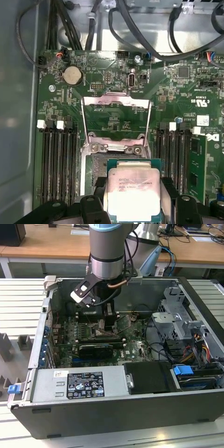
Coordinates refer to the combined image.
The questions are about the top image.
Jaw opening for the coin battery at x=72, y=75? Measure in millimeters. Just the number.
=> 23
